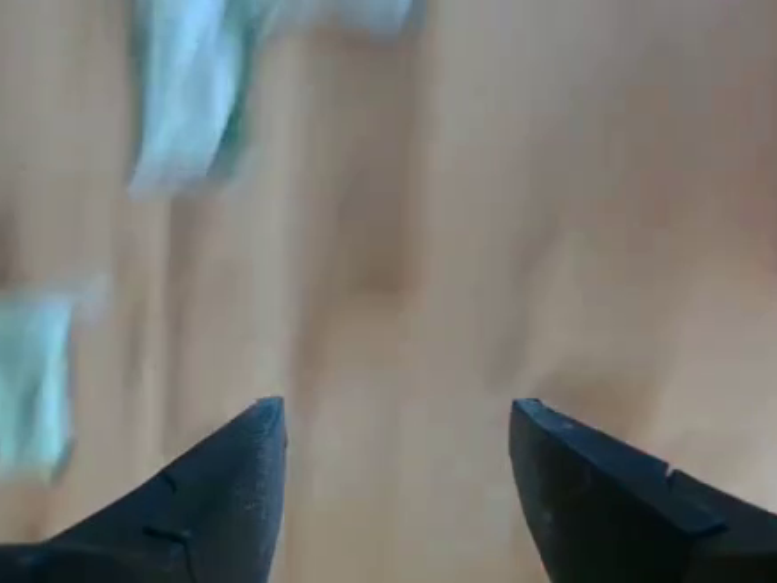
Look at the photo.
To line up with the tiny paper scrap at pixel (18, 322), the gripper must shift left.
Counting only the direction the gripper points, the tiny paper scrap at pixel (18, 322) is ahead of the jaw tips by 0.10 metres.
